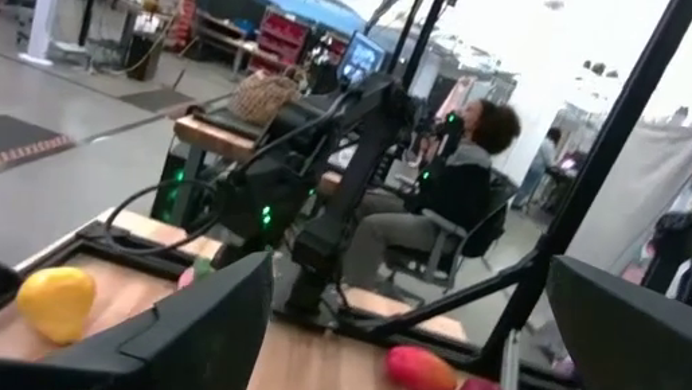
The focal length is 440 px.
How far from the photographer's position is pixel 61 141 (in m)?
3.23

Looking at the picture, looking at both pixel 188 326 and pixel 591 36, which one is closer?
pixel 188 326

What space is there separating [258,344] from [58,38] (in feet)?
20.32

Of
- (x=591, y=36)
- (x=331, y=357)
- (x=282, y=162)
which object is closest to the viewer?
(x=282, y=162)

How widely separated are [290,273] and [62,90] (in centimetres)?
439.3

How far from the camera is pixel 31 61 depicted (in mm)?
4653

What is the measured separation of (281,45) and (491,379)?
5.05 m

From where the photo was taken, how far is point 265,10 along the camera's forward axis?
17.073 ft

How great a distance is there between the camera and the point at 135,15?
17.296ft

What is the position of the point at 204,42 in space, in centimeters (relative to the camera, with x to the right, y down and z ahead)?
(-168.9, -184.0, 540.5)

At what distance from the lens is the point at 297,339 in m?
0.70

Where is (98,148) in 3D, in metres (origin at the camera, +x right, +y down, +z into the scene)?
(-1.850, -0.347, 3.413)

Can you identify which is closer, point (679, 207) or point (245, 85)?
point (245, 85)

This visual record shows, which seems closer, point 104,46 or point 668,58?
point 668,58

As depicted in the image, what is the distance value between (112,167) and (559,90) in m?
4.29

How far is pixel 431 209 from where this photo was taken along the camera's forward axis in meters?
2.14

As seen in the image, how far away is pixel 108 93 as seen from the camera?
4682mm

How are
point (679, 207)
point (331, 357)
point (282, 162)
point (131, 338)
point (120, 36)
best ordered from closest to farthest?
point (131, 338), point (282, 162), point (331, 357), point (679, 207), point (120, 36)

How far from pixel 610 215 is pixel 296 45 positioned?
12.697ft

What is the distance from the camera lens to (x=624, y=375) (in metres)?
0.08

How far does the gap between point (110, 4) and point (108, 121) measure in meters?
2.11

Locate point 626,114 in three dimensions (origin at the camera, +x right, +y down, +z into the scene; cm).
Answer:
(43.7, -12.4, 64.1)

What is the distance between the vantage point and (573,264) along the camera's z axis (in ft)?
0.31
